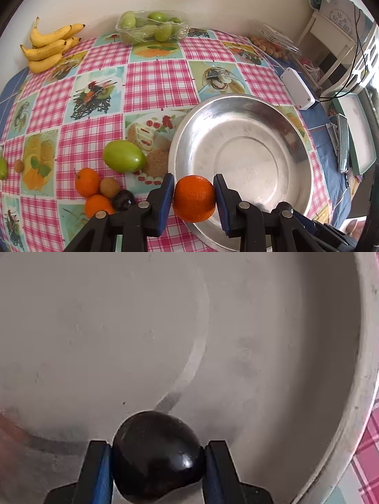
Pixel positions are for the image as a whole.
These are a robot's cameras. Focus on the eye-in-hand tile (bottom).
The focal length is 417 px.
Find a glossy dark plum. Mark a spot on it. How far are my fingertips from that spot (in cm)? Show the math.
Where the fingertips would meet: pixel (156, 461), depth ≈ 12.9 cm
Glossy dark plum: pixel (159, 466), depth ≈ 10.9 cm
Forward = object depth − fingertip depth = 10.9 − 12.9 = -2.0 cm
Right of the fingertips ≈ 0.1 cm
Down from the fingertips ≈ -0.4 cm
Straight-line distance = √(forward² + right² + down²) = √((-2.0)² + 0.1² + (-0.4)²) = 2.0 cm
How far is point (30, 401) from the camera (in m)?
0.17
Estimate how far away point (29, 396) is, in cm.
17.5
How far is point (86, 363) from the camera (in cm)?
17.3
